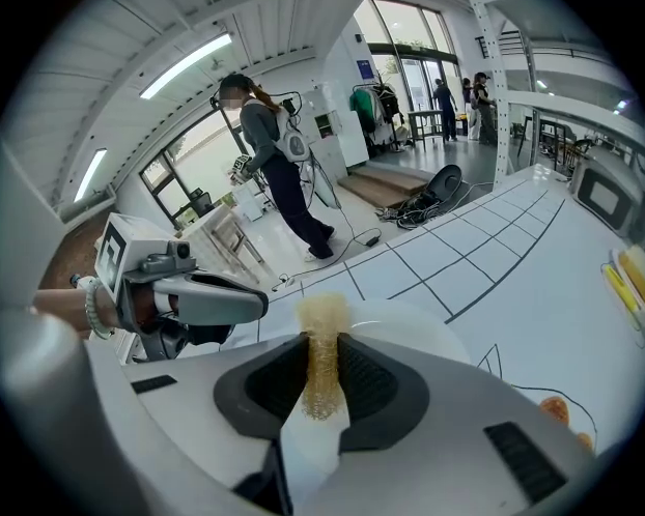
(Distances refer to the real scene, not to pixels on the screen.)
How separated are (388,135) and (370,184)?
5.714ft

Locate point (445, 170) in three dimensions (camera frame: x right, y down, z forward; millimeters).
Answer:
(1253, -898, 1231)

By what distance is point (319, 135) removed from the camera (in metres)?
2.483

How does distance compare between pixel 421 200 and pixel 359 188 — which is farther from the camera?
pixel 359 188

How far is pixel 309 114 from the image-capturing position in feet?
7.295

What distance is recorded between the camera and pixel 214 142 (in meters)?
2.499

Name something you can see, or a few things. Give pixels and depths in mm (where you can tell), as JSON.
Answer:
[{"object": "yellow scrubbing sponge", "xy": [323, 313]}, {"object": "white plate", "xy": [417, 323], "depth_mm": 119}]

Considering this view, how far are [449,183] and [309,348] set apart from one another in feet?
6.240

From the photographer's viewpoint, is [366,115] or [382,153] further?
[382,153]

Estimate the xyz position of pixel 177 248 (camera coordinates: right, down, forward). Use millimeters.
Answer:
(-168, -12, 144)

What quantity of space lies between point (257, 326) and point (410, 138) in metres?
4.327

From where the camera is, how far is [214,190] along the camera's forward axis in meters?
3.026

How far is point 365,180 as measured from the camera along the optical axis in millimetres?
2357

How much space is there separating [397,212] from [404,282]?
155.6 centimetres

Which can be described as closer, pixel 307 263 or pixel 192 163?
pixel 307 263

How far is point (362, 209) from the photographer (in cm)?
192.4

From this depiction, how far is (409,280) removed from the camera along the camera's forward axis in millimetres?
163

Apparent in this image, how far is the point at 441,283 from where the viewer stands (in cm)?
14.4
